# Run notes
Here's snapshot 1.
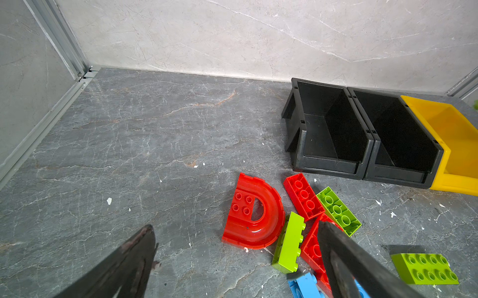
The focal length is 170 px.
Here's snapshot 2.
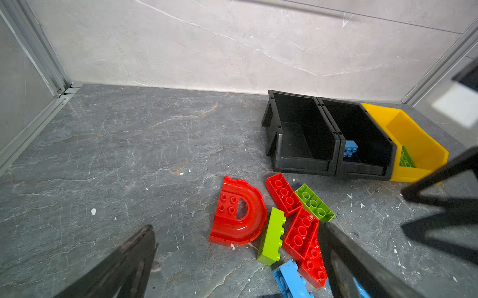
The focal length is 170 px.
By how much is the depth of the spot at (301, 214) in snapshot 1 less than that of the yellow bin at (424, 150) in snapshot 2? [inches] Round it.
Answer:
5 in
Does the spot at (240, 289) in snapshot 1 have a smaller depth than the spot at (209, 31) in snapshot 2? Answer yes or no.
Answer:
yes
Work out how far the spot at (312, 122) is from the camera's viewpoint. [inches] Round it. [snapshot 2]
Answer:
15 in
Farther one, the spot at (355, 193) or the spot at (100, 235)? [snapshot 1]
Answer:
the spot at (355, 193)
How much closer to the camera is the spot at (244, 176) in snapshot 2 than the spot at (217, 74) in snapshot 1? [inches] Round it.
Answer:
7 in
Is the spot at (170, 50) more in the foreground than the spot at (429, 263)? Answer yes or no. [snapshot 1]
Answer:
no
